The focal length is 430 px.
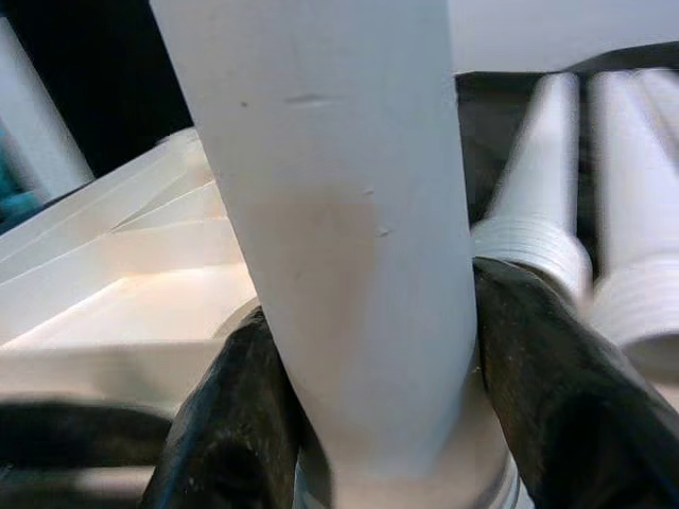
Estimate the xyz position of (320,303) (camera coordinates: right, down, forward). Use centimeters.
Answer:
(-0.3, 0.8, 6.1)

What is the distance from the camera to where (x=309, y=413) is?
7.2 centimetres

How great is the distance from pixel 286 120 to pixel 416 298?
0.030 meters

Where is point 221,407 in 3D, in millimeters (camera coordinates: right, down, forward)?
(-16, 22, 59)

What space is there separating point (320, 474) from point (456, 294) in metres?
0.042

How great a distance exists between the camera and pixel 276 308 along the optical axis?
0.210ft

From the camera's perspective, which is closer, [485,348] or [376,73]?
[376,73]

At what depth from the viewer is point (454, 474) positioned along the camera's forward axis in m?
0.076

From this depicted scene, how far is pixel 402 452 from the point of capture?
0.071 meters

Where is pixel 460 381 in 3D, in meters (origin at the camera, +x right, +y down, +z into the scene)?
(0.020, 0.022, 0.070)

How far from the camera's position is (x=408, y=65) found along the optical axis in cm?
5.4

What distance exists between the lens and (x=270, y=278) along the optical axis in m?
0.062

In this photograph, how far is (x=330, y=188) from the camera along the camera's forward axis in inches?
2.17

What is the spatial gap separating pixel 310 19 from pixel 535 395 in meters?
0.058

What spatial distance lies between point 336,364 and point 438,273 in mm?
21

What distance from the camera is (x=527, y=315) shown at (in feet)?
0.216

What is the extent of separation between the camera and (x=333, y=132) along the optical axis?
0.053 metres
